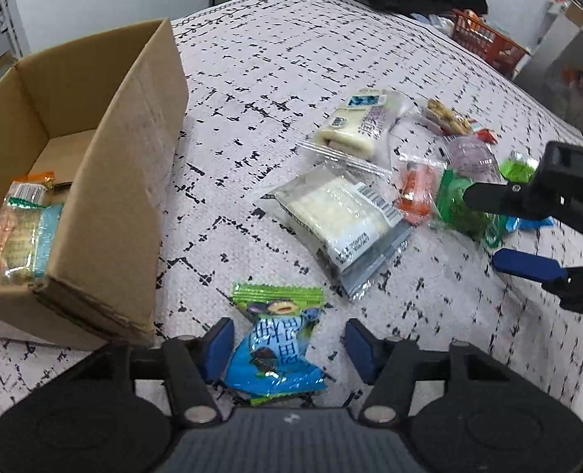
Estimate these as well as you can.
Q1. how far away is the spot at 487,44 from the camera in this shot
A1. 39.2 centimetres

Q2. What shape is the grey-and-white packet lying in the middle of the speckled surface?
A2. It is roughly rectangular.

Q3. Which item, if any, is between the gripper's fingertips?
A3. A small shiny packet coloured orange, blue and green is between the fingertips.

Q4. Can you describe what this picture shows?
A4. A black gripper reaches toward a small orange, blue and green packet on a speckled surface, with a cardboard box on the left and more wrapped packets scattered toward the upper right.

